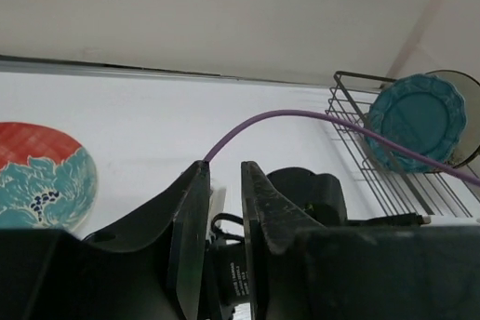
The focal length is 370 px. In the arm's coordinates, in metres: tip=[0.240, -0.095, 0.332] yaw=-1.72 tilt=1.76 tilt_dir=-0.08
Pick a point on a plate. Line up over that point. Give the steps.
Plate: pixel (6, 173)
Where the gripper would land: below the picture
Error right in the picture ~ -0.209 m
Error up in the picture ~ 0.216 m
Picture right, in the arm's axes = (cos(yaw), sin(yaw)) = (cos(-1.72), sin(-1.72)) = (-0.149, -0.989)
Picture up, in the arm's axes = (-sin(yaw), cos(yaw)) = (0.989, -0.149)
Move = error right * picture right + error up * picture up = -0.209 * (-0.149, -0.989) + 0.216 * (0.989, -0.149) = (0.245, 0.175) m
Goal = tip + move = (0.240, -0.095) + (0.245, 0.175) = (0.485, 0.080) m
Distance to move = sqrt(0.245**2 + 0.175**2) = 0.301 m
Lined up before the move (within 0.02 m)? 0.301 >= 0.02, so no
